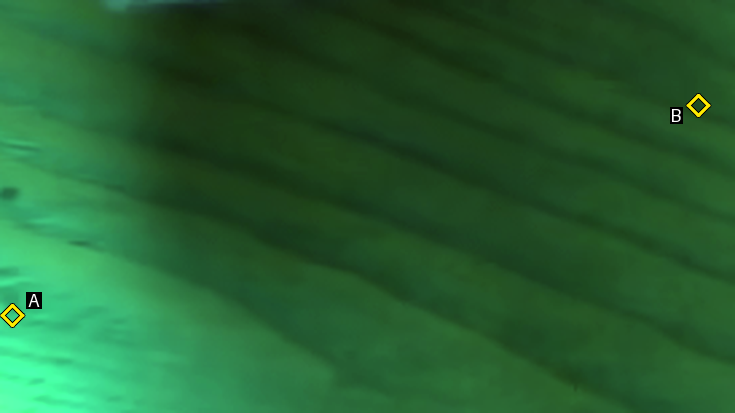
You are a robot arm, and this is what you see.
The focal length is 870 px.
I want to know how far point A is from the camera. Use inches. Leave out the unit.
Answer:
6.0
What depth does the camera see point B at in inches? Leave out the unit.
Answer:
7.0
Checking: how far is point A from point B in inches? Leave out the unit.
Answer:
5.5
